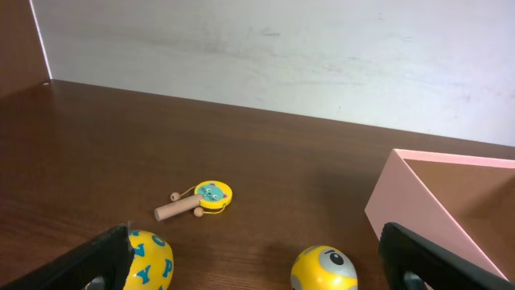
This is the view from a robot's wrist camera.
<question>Of the yellow one-eyed egg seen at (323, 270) and the wooden handle, which one is farther from the gripper's fingertips?</question>
<answer>the wooden handle</answer>
<question>To reach where the box seen at (444, 193) sits, must the yellow one-eyed egg move closer to the camera or farther from the camera?</question>
<answer>farther</answer>
<question>Relative to the box seen at (444, 193), is the gripper on the right or the left in this photo?</question>
<answer>left</answer>
<question>Hey, in this wrist-cam shot, is the box seen at (444, 193) down or up from the yellow one-eyed egg?</question>
<answer>up</answer>
